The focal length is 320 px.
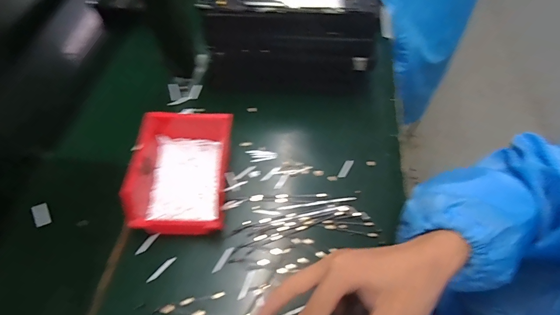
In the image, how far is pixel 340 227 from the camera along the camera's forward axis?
1.337ft

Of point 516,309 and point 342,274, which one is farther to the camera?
point 516,309

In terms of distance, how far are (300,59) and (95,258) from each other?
0.38 meters

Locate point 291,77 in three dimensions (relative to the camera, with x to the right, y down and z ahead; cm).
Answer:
(1.7, -12.4, 49.1)

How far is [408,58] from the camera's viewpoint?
73.6 cm

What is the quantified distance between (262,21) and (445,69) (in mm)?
598

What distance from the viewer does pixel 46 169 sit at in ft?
1.42

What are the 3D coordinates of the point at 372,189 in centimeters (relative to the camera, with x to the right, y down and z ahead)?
(12.8, 4.4, 43.9)

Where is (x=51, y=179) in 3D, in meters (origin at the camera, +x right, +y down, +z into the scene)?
(-0.309, 0.030, 0.429)

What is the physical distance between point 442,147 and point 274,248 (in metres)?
1.20

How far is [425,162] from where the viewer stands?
140.5 cm

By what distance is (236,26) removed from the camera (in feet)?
1.46

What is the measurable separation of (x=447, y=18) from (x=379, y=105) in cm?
39.3

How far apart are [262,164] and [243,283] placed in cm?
16.4

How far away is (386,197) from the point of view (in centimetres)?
43.3

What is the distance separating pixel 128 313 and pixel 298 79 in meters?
0.38

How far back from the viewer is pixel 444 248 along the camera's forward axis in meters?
0.25

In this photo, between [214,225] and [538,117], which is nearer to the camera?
[214,225]

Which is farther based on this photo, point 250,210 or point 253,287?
point 250,210

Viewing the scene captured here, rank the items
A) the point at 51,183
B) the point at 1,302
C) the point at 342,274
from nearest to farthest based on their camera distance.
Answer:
the point at 342,274 → the point at 1,302 → the point at 51,183

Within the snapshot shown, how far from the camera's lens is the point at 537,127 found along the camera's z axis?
3.840ft

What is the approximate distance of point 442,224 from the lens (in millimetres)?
266

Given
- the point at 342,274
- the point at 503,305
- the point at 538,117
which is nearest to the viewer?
the point at 342,274
